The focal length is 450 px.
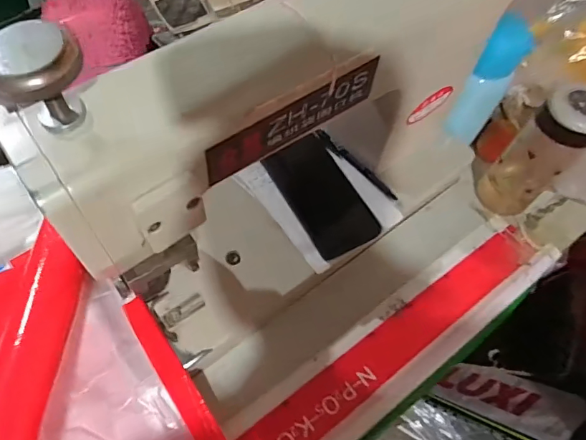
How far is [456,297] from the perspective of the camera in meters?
0.543

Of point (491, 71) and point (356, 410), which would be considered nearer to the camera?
point (356, 410)

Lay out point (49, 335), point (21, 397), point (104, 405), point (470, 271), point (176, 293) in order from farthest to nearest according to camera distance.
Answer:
point (470, 271)
point (176, 293)
point (104, 405)
point (49, 335)
point (21, 397)

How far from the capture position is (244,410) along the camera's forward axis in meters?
0.467

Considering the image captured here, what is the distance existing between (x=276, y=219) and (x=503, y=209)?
29.2 centimetres

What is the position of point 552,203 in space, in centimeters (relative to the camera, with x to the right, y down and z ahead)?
(32.5, -2.0, 61.5)

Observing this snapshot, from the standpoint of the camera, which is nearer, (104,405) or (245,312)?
(104,405)

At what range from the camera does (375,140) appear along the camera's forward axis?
20.30 inches

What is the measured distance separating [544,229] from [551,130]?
0.511 ft

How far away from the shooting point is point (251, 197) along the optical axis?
0.522 m

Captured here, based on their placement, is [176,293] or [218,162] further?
[176,293]

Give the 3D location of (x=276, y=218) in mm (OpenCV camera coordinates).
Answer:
(-23, 0, 515)

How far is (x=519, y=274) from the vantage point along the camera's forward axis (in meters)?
0.563

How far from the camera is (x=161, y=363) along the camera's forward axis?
42.4cm

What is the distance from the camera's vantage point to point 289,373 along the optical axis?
487 millimetres

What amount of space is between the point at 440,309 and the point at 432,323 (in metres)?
0.021

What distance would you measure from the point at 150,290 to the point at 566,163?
47.1cm

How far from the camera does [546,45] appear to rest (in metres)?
0.610

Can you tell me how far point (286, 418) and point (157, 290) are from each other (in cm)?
19.0

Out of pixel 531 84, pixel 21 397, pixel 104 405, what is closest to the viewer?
pixel 21 397

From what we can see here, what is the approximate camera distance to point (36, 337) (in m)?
0.321

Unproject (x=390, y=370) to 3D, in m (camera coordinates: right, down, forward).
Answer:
(0.101, 0.165, 0.496)

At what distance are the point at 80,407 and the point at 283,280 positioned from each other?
240mm
